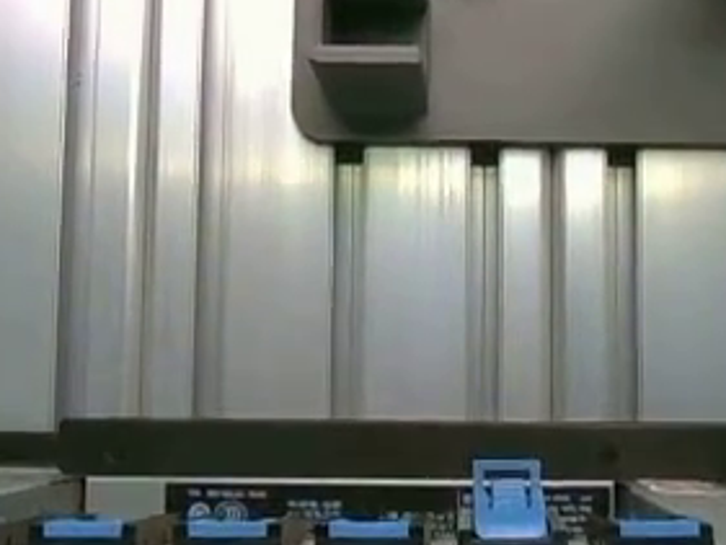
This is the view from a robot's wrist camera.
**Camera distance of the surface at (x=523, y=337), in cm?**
28.9 centimeters.

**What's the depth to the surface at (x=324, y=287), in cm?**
29.7 centimeters.

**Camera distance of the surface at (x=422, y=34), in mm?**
288 millimeters.

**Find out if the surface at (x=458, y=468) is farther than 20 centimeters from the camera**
Yes.

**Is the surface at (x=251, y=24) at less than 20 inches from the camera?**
Yes.

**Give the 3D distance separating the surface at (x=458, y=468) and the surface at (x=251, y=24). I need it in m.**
0.144 meters.

